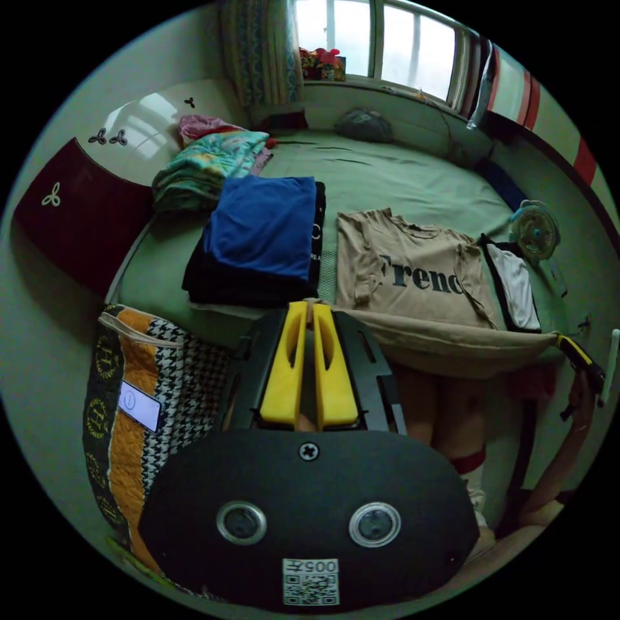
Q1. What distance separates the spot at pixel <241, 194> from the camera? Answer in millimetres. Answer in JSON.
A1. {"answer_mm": 463}

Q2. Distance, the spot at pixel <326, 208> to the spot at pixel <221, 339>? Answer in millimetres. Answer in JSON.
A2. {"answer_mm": 652}

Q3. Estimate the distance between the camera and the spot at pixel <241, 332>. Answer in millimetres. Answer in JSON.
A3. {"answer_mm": 537}

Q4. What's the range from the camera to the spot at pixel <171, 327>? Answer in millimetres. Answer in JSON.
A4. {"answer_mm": 514}

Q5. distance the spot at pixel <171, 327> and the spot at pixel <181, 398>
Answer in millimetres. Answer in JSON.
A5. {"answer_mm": 251}

